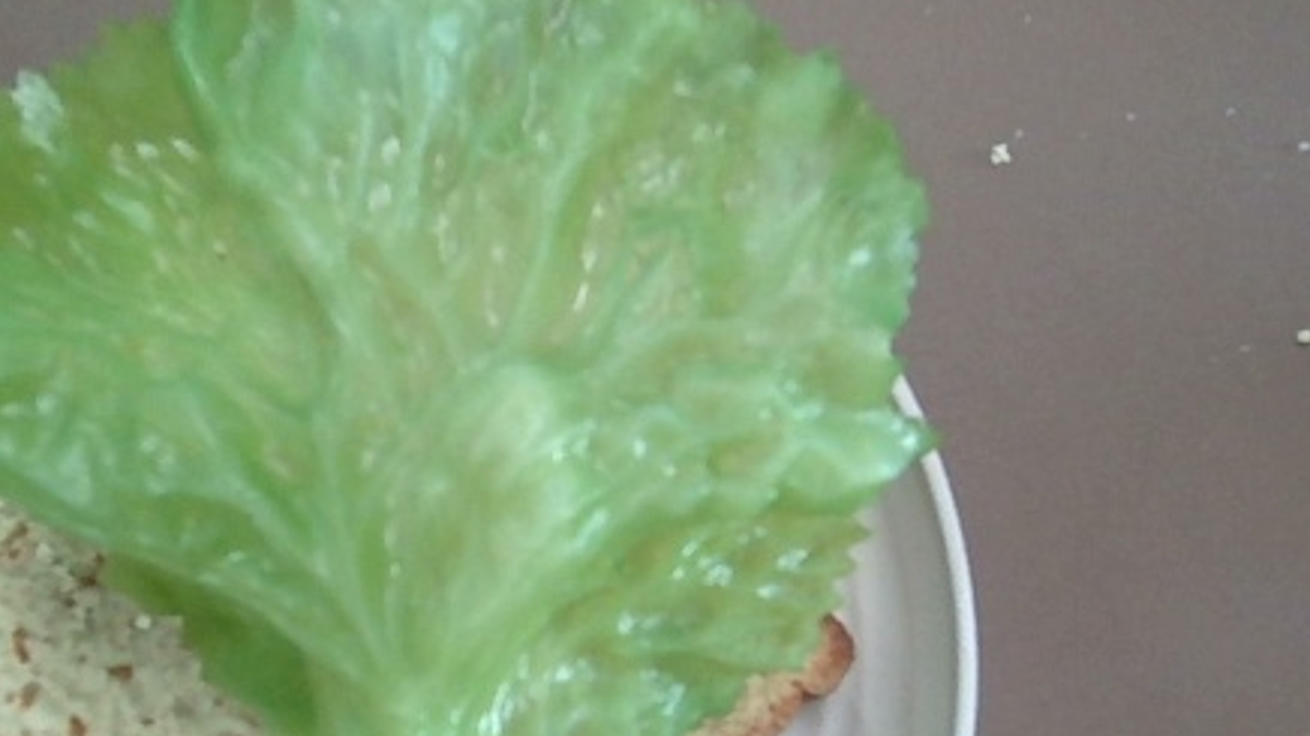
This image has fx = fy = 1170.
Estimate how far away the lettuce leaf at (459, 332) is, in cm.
12.3
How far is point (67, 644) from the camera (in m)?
0.18
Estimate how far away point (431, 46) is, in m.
0.11
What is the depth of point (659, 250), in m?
0.12
